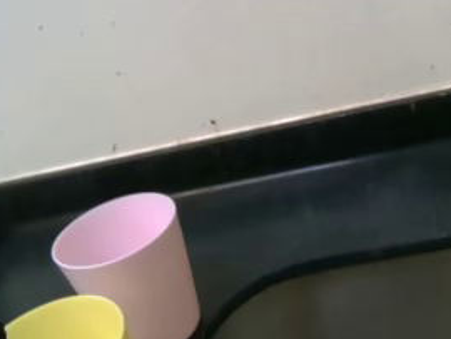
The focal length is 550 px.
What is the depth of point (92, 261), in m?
0.340
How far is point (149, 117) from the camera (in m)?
0.497
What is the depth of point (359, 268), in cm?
37.7
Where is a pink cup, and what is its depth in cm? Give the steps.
Pixel: (121, 261)
Edges: (77, 292), (188, 264)
Size in pixels = √((188 - 77)² + (292 - 264)²) = 114 px
Real size ≈ 6.4 cm
Depth = focal length · real size / size in pixels = 550 · 6.4 / 114 = 30.9 cm
